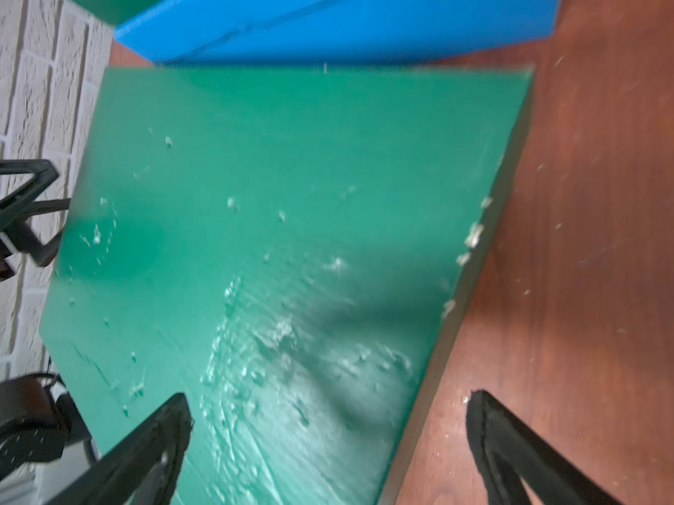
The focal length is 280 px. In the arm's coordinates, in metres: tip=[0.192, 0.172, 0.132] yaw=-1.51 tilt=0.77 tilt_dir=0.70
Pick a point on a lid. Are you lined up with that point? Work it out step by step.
Lid: at (270, 197)
Spot straight below the gripper: (349, 400)
Error right in the image ~ -0.043 m
Error up in the image ~ 0.078 m
Image right, in the arm's axes = (cos(yaw), sin(yaw)) = (cos(-1.51), sin(-1.51)) = (0.061, -0.998)
Image up, in the arm's axes = (-sin(yaw), cos(yaw)) = (0.998, 0.061)
Move = error right * image right + error up * image up = -0.043 * (0.061, -0.998) + 0.078 * (0.998, 0.061) = (0.075, 0.048) m
Target = tip + move = (0.192, 0.172) + (0.075, 0.048) = (0.267, 0.220) m
Distance to move = sqrt(0.075**2 + 0.048**2) = 0.089 m
Lined up (within 0.02 m)? 0.089 >= 0.02, so no
